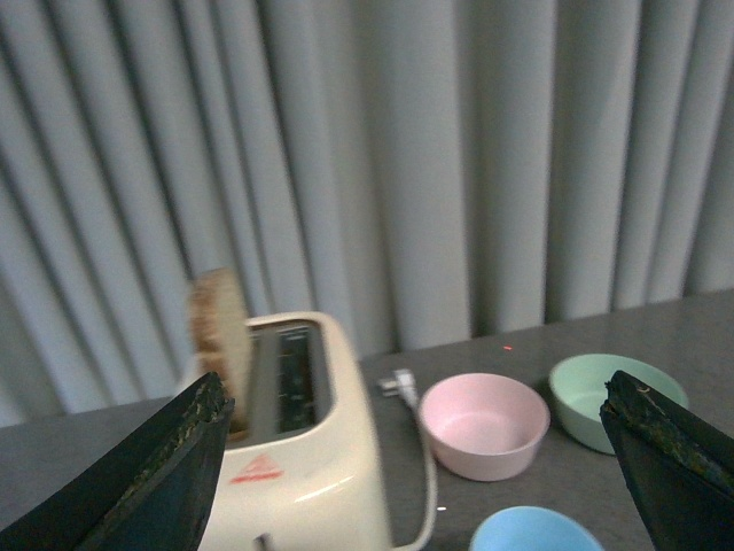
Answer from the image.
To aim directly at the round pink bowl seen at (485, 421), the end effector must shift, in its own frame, down.
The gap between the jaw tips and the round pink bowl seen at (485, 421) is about 403 mm.
